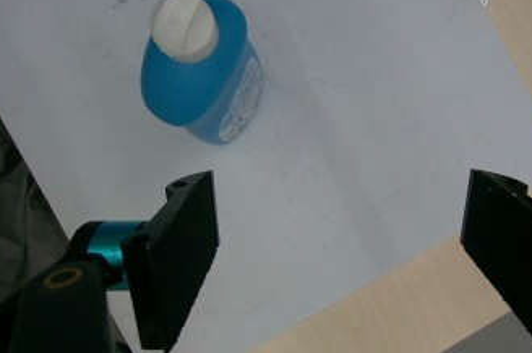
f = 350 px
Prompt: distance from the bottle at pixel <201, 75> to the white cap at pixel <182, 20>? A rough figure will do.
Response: 3 cm

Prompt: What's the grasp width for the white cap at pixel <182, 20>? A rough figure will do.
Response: 3 cm

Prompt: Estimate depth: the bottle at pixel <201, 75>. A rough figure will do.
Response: 20 cm

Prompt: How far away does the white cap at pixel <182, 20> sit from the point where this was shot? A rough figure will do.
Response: 17 cm

